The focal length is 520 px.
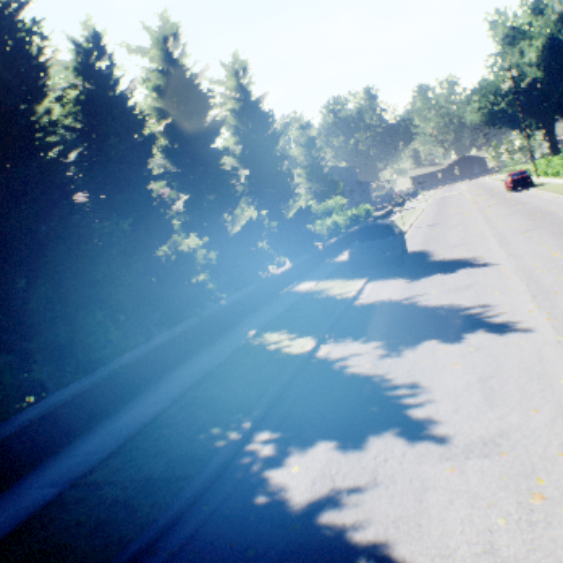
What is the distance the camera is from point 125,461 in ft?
25.1

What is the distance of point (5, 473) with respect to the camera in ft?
26.5

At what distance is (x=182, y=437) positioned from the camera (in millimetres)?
7969

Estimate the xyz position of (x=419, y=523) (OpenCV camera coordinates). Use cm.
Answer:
(120, 203, 486)

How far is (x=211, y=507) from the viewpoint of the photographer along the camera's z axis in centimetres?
608

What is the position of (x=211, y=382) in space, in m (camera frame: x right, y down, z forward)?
(-1.32, 1.82, 10.31)

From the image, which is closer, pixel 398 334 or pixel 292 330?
pixel 398 334

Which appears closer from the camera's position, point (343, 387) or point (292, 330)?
point (343, 387)

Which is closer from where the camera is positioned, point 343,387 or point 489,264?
point 343,387

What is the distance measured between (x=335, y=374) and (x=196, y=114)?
11.8 meters

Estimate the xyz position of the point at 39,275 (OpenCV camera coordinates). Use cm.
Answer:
(-498, -19, 1091)

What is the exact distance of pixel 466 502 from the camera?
195 inches

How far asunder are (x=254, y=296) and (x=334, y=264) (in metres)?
7.31

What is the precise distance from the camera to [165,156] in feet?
55.6

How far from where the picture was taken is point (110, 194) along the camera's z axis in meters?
13.8

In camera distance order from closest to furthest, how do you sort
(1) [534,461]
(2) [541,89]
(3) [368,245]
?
(1) [534,461] → (3) [368,245] → (2) [541,89]

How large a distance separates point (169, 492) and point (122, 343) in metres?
12.0

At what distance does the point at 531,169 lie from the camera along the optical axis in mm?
60714

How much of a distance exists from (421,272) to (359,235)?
3817 millimetres

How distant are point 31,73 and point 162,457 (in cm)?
802

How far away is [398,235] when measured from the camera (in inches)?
781

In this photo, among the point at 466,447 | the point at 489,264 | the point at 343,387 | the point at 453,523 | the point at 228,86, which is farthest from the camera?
the point at 228,86

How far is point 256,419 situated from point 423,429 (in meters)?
2.54
